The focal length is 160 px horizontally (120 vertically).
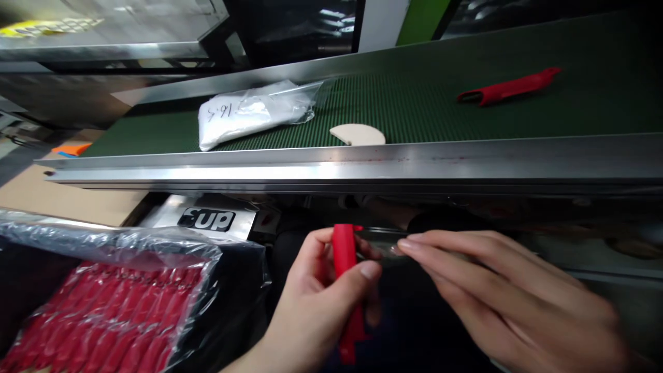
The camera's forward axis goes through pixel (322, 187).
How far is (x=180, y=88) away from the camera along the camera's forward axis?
18.32 inches

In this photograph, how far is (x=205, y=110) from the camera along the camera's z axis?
0.345m

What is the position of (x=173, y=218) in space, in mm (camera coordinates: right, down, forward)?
(-463, 128, 513)

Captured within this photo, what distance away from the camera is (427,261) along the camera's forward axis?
0.106 meters

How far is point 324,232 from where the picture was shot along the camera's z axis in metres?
0.154

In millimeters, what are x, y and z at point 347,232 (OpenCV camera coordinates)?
(22, 49, 137)

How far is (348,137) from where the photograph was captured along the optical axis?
10.09 inches

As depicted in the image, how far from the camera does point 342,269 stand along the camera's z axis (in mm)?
133

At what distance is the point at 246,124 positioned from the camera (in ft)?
0.989

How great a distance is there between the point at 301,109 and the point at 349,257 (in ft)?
1.045

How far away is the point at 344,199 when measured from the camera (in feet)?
2.270

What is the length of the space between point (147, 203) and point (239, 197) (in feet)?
1.455

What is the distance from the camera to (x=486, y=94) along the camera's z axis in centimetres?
23.7

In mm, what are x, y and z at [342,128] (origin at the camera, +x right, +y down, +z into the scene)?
(34, -126, 264)
